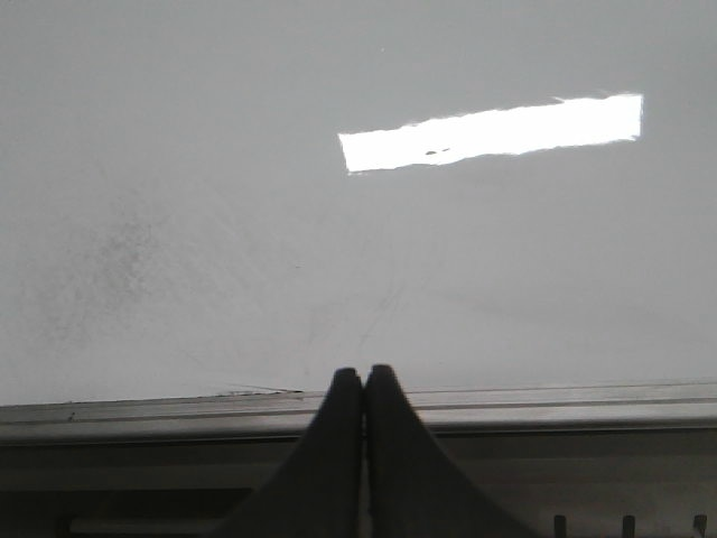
What is the distance between the camera and the rail seen at x=504, y=404? Report lengths in inches. Return JSON. -> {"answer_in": 10.4}
The rail seen at x=504, y=404 — left of the gripper or not? Return JSON. -> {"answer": false}
